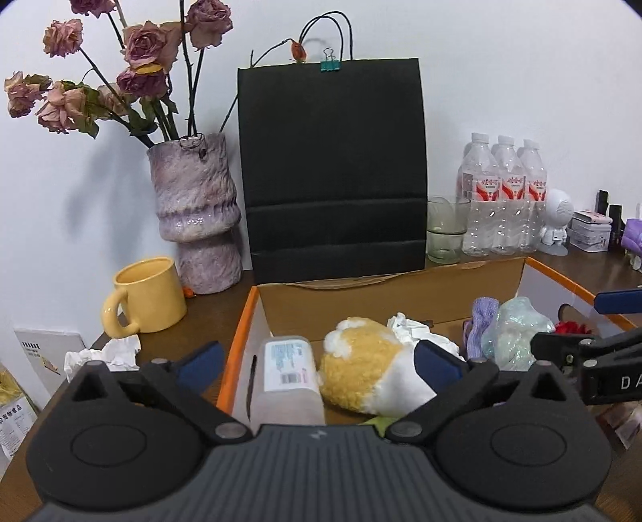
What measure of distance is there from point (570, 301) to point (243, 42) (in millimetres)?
597

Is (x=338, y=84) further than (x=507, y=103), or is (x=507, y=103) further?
(x=507, y=103)

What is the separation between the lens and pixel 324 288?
0.978 ft

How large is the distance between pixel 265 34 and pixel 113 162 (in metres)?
0.38

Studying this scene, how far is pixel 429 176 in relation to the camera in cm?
49.8

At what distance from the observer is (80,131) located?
11.13 inches

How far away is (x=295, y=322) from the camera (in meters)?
0.31

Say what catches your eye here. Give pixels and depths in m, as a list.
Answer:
- table [208,317]: 0.387 m
- cardboard box [401,286]: 0.303 m

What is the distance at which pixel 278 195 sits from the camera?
39.1cm

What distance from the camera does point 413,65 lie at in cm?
31.8

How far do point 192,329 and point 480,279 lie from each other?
359mm

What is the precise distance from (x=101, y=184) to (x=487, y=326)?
2.241 feet

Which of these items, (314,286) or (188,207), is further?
(188,207)

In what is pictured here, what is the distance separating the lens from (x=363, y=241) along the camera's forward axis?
41.7cm

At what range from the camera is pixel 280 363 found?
0.19 m

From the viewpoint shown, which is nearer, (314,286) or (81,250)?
(314,286)

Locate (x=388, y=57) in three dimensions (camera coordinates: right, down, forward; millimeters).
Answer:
(119, -362, 409)

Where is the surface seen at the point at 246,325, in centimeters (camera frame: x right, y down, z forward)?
(-5.6, 4.4, 22.5)
